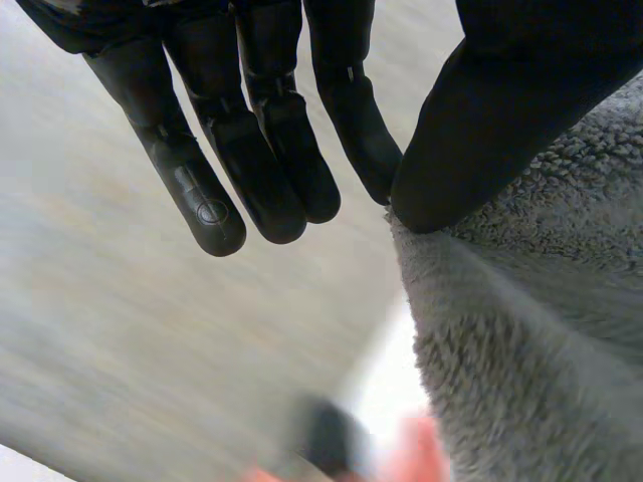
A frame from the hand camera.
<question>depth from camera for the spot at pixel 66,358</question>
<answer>Around 0.486 meters.</answer>
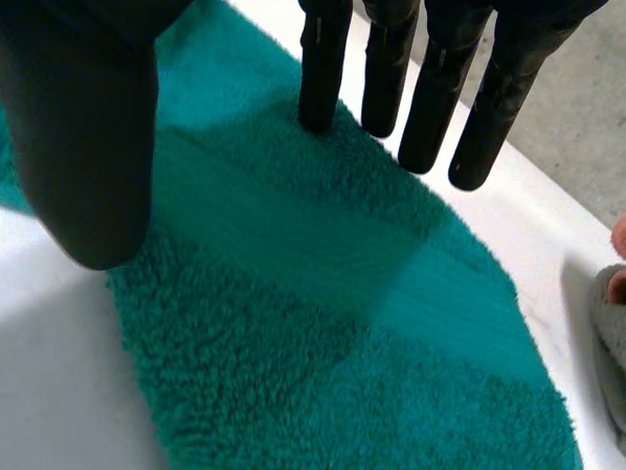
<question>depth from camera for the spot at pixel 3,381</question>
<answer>Around 0.095 meters.</answer>
